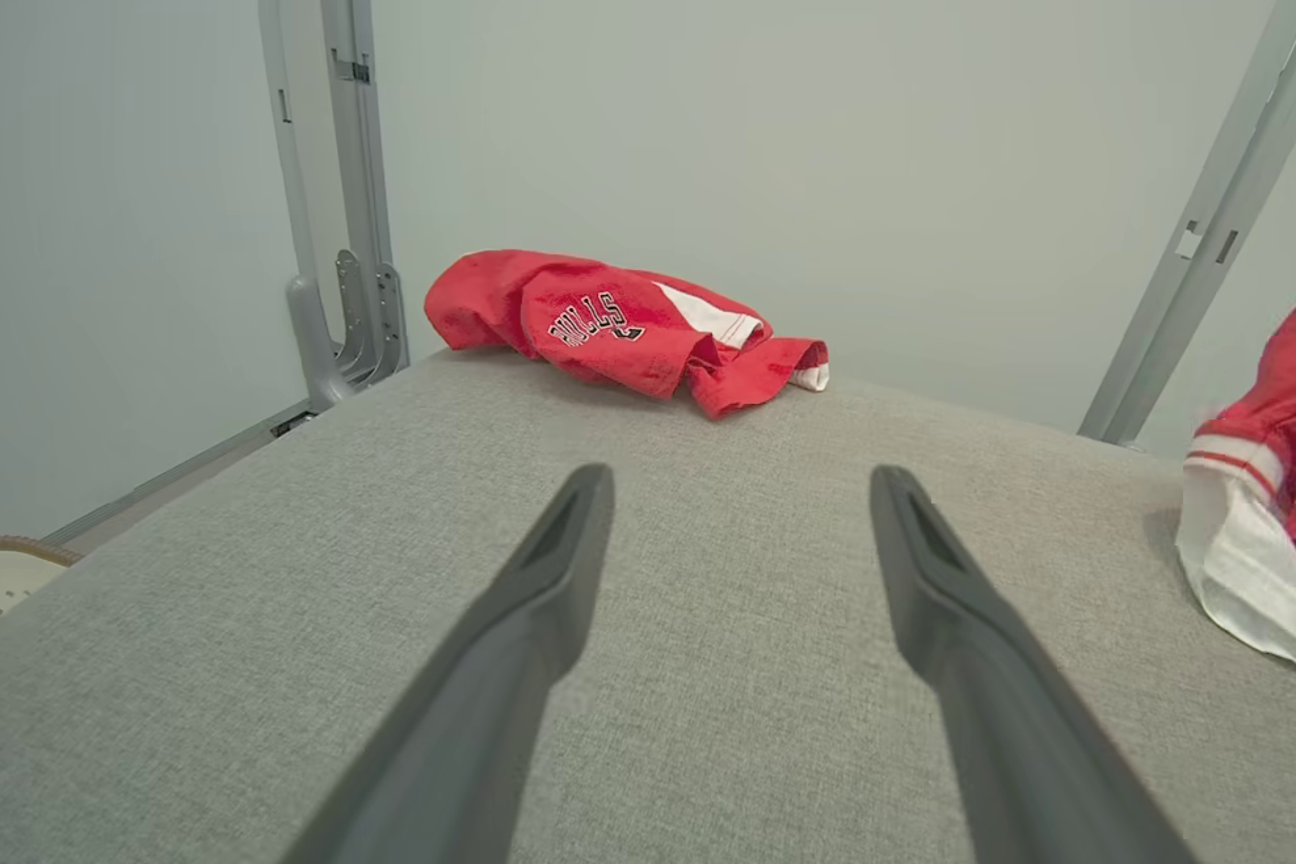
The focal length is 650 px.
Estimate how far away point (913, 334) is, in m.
0.706
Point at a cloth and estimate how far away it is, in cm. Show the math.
Location: (625, 325)
Edge pixels: (437, 279), (825, 383)
Span in pixels = √((825 - 437)² + (383 - 279)²) = 402 px
Physical span ≈ 27.9 cm
Depth = focal length · physical span / span in pixels = 650 · 27.9 / 402 = 45.1 cm
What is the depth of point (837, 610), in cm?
27.4
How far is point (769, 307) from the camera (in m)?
0.732
